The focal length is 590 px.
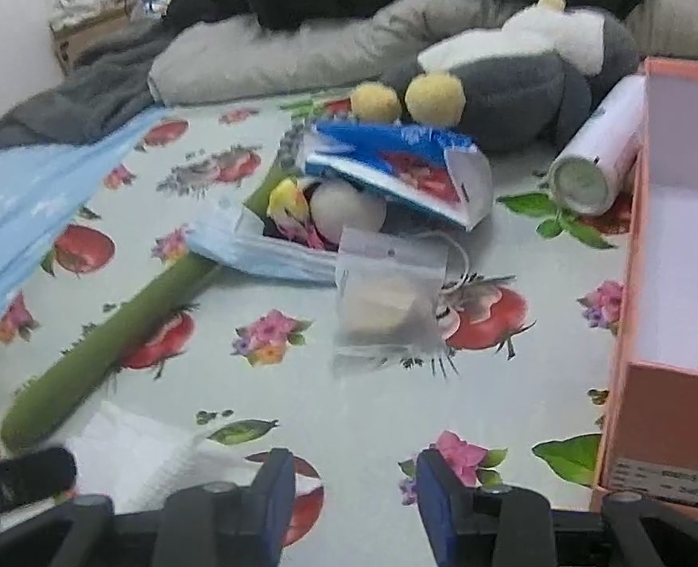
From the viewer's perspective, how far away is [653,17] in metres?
0.64

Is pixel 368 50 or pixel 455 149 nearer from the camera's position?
pixel 455 149

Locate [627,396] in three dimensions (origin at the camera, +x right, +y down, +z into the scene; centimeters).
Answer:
(10.6, 4.2, 20.3)

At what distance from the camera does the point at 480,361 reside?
14.57 inches

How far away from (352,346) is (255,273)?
0.12 m

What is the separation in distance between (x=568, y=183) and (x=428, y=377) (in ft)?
0.70

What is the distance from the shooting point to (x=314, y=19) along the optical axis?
821mm

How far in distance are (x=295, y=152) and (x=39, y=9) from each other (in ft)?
5.51

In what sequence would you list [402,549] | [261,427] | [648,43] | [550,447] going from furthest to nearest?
1. [648,43]
2. [261,427]
3. [550,447]
4. [402,549]

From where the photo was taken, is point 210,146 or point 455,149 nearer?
point 455,149

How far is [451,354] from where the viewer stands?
38.1cm

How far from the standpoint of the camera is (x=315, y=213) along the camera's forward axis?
460 mm

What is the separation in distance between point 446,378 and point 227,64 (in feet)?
2.08

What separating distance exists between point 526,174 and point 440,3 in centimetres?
31.0

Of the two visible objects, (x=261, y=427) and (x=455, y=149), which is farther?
(x=455, y=149)

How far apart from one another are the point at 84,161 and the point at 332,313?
20.92 inches

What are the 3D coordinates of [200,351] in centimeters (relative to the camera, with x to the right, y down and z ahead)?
(-11.1, 5.0, 43.2)

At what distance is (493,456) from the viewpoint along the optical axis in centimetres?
31.3

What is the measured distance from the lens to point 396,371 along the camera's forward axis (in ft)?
1.24

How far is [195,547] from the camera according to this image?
0.07 meters

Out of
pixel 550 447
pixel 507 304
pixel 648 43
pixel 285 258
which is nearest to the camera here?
pixel 550 447

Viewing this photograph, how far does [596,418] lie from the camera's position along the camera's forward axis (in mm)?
315

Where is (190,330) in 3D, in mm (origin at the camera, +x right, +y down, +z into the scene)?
(-125, 36, 454)
